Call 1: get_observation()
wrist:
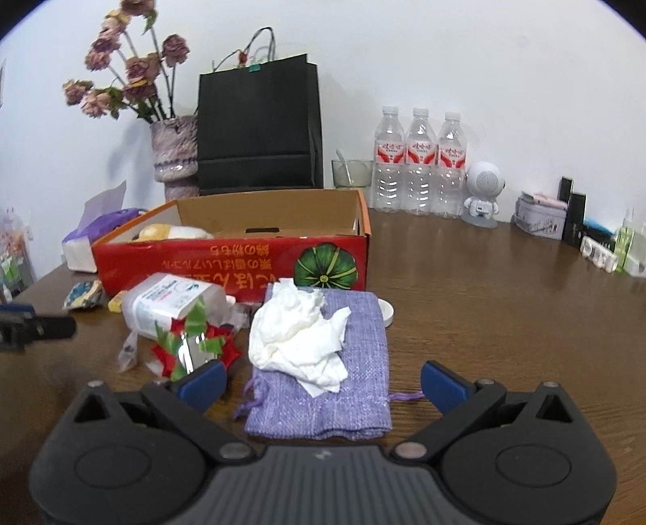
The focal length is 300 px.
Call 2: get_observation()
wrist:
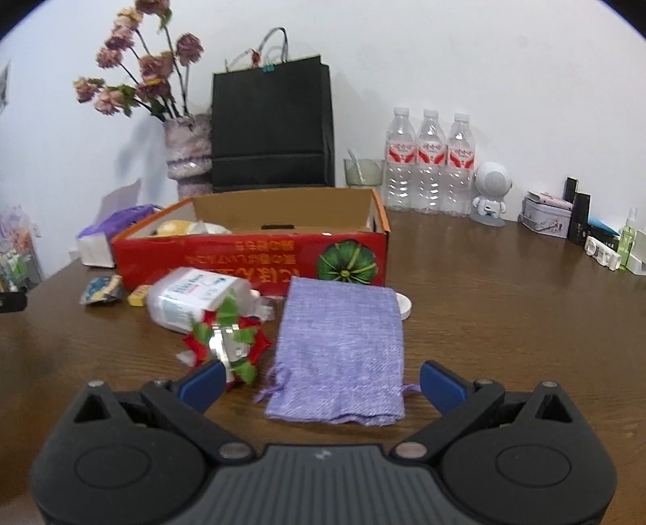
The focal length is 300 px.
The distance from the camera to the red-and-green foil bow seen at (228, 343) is 0.20 m.
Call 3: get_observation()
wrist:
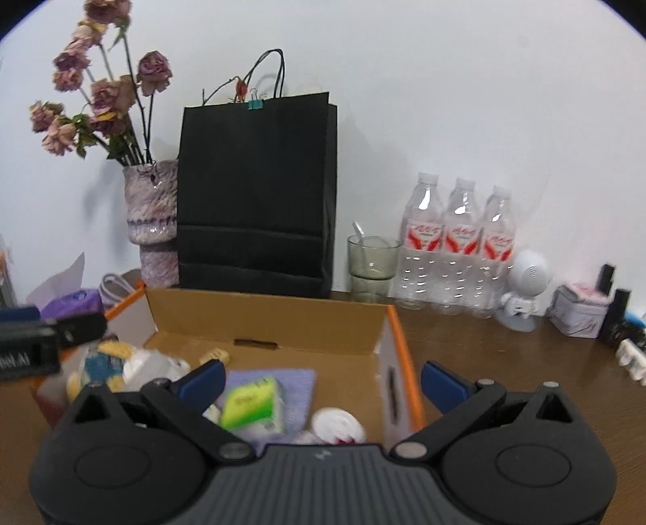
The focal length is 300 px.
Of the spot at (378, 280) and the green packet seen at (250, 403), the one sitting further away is the spot at (378, 280).
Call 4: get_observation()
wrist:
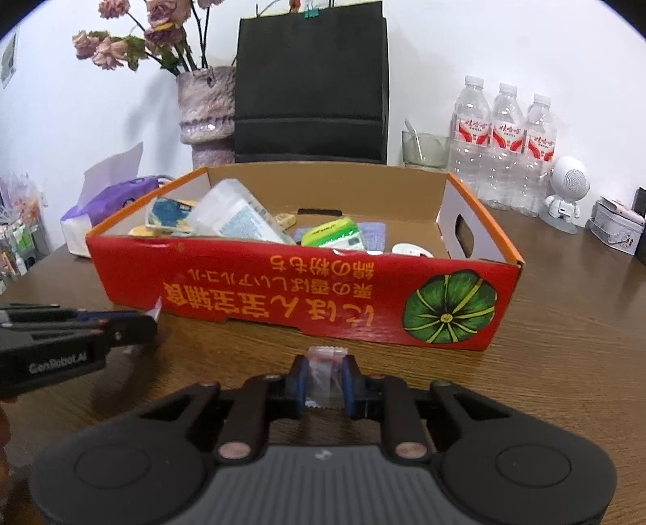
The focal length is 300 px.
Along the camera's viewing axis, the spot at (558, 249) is 0.34 m out.
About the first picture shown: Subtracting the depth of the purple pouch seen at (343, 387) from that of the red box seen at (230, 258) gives 0.10 m.
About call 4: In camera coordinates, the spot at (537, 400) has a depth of 0.15 m.
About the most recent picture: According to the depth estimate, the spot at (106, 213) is 0.29 m from the camera.
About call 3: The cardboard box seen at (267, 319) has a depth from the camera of 0.36 m.
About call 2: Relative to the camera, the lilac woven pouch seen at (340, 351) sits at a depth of 0.21 m.
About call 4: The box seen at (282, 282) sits 0.18 m from the camera.
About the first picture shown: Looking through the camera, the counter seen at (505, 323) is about 0.26 m away.
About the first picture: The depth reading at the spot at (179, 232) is 0.37 m.
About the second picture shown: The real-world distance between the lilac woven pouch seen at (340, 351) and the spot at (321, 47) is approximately 0.66 m.
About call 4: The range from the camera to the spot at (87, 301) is 0.24 m.
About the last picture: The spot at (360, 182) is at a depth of 0.36 m.
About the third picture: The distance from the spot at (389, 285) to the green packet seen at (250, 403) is 0.32 m.
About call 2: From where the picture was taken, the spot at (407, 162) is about 0.56 m away.
